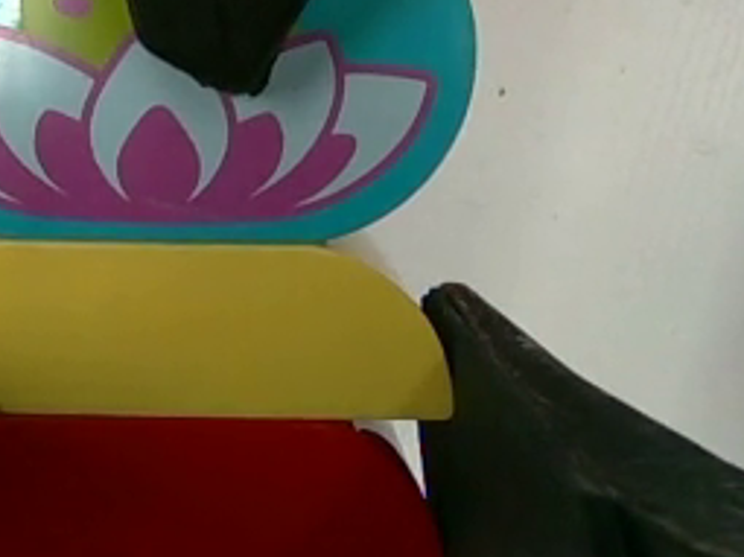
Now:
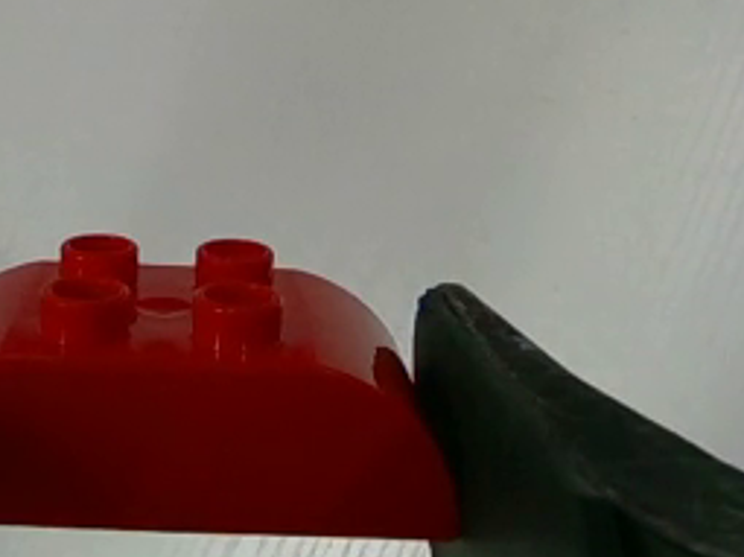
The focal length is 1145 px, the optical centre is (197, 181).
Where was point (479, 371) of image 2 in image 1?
on the gripper
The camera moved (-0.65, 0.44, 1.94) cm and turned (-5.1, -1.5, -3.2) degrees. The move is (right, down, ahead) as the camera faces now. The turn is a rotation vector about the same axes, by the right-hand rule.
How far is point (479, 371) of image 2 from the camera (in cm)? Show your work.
Same point in image 1: it moves with the camera, so can't triangulate
Estimated depth ~ 11.1 cm
